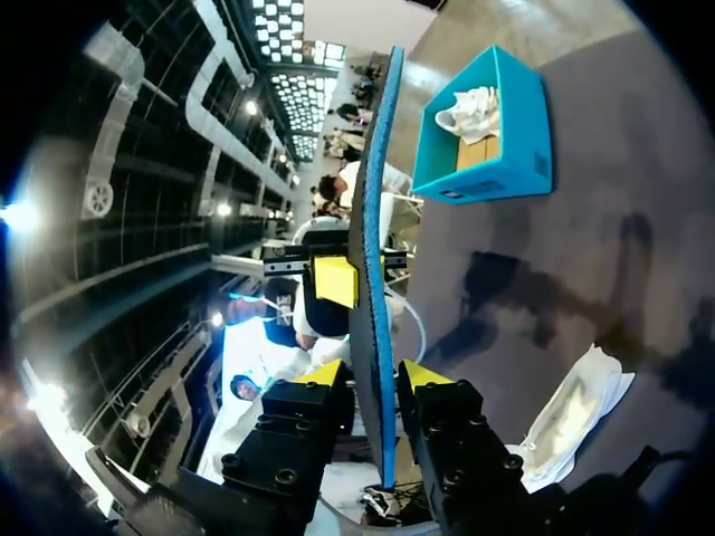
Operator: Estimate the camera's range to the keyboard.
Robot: not visible
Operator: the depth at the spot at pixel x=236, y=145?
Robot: about 5.24 metres
